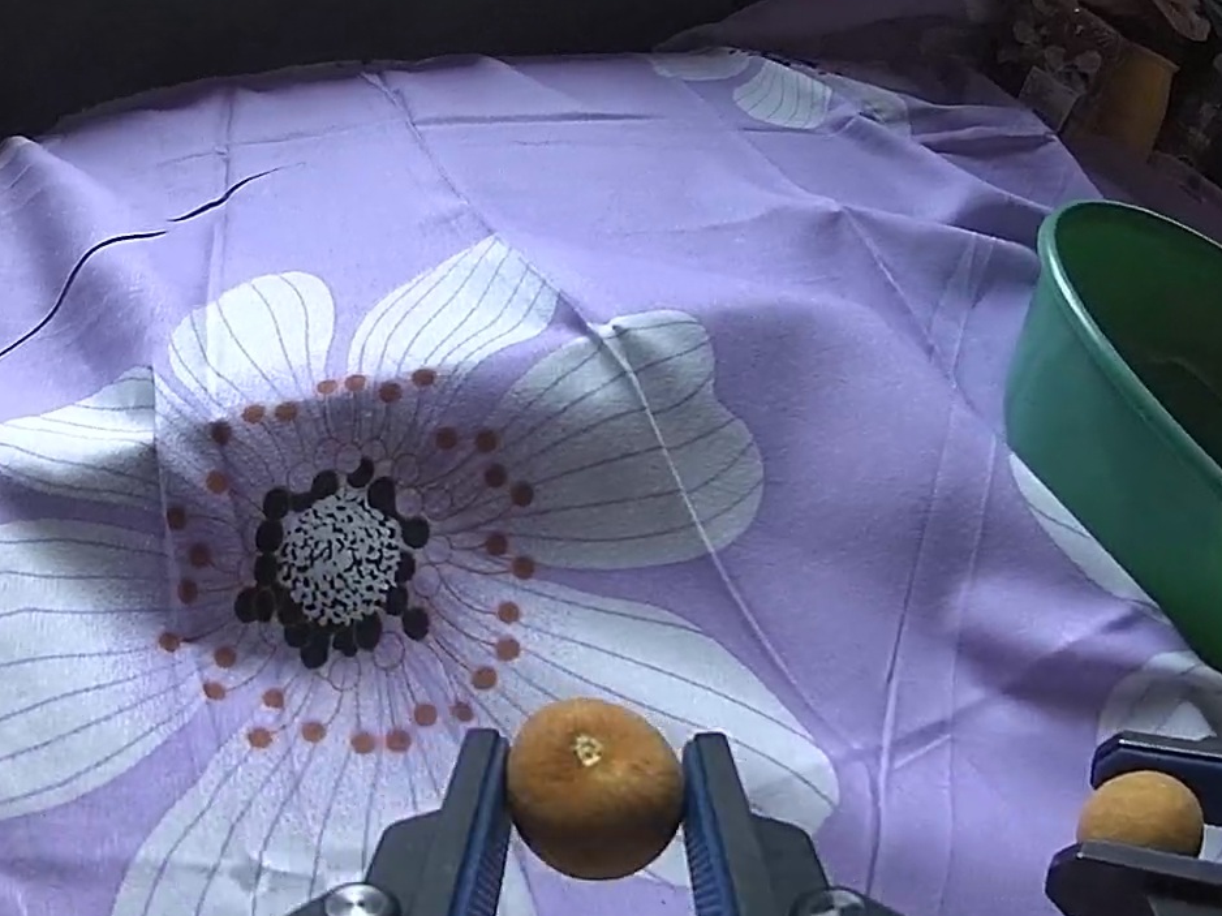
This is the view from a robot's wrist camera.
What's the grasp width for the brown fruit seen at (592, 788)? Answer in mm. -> Approx. 25 mm.
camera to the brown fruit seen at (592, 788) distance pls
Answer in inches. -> Approx. 4.1 in.
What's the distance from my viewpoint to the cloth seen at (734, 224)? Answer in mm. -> Approx. 322 mm.
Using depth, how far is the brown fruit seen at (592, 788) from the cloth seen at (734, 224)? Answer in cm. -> Approx. 28.4 cm.
